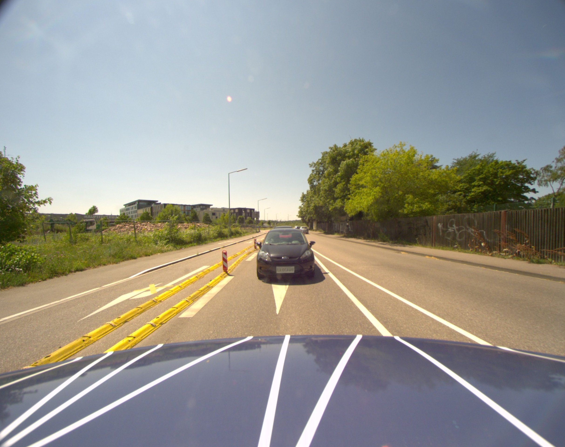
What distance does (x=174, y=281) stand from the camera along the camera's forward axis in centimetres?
675

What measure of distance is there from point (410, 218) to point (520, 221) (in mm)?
7089

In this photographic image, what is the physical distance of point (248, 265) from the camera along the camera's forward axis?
9.15 metres

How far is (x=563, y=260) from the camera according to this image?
6725mm

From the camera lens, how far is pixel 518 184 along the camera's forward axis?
46661 millimetres

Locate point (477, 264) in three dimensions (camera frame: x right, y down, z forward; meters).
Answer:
(7.87, 1.66, 8.30)

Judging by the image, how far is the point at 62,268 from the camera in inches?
278

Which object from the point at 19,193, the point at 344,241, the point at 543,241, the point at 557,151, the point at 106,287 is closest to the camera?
the point at 106,287

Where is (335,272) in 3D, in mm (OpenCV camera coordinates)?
(1845, 1717, 7287)

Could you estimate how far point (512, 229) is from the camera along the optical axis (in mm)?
8846

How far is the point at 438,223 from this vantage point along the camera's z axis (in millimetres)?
12903

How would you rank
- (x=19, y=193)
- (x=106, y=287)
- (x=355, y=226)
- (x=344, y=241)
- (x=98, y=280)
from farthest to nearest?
(x=355, y=226), (x=344, y=241), (x=19, y=193), (x=98, y=280), (x=106, y=287)

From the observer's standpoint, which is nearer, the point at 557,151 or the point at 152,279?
the point at 152,279

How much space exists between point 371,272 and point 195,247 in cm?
1341

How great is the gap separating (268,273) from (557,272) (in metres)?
9.54

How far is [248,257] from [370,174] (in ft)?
40.1

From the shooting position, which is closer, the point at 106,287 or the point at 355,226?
the point at 106,287

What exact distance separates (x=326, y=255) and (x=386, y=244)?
8051 mm

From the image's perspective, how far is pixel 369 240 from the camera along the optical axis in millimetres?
21007

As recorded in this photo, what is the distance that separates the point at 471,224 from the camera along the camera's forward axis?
10.7 meters

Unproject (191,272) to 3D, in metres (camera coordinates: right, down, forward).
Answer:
(-3.38, 1.83, 7.99)

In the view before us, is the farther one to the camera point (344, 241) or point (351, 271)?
point (344, 241)

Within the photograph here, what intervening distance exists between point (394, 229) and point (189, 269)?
52.6ft
